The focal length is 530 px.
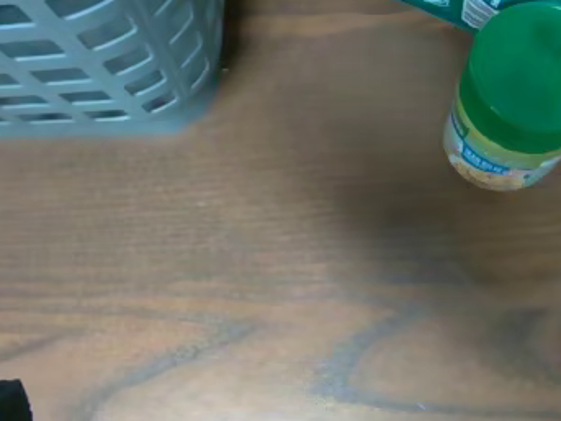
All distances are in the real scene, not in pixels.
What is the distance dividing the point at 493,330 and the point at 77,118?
251 millimetres

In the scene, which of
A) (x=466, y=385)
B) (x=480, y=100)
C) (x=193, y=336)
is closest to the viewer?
(x=480, y=100)

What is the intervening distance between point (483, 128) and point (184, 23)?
14.6cm

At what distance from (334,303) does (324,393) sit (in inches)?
1.90

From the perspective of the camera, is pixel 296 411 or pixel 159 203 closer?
pixel 296 411

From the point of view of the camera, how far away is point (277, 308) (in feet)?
0.970

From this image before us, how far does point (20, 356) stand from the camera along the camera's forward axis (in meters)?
0.309

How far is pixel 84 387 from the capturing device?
0.299 metres

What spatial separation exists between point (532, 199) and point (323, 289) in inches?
5.13

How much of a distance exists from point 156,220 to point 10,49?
0.415 feet

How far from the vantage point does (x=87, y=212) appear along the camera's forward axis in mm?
330

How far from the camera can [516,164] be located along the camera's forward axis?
253 mm

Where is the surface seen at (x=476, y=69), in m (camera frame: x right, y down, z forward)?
(0.088, -0.063, 0.232)

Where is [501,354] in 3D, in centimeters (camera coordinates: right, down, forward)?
(11.8, 7.7, 27.0)

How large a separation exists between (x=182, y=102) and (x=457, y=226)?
0.549 ft

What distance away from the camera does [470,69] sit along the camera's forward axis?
0.766ft

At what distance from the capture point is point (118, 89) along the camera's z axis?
0.258 meters

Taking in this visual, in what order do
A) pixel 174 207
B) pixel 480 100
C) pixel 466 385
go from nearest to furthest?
pixel 480 100 < pixel 466 385 < pixel 174 207

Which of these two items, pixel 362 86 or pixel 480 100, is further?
pixel 362 86

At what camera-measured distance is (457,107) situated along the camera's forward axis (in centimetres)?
26.0

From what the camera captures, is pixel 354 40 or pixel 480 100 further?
pixel 354 40

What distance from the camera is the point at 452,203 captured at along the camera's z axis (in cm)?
29.8

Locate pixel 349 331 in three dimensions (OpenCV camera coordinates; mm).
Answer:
(38, 66, 286)
